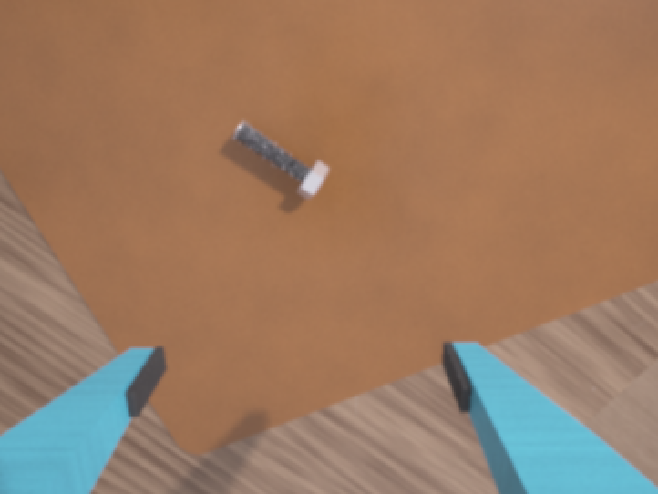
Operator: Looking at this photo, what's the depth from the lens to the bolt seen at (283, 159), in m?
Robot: 0.191 m
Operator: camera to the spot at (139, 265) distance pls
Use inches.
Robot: 8.4 in
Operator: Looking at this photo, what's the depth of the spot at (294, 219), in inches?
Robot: 8.1 in
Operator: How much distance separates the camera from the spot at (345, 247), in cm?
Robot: 20.9 cm
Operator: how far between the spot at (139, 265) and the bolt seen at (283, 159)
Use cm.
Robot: 7.7 cm
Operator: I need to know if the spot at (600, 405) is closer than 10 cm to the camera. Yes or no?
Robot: no
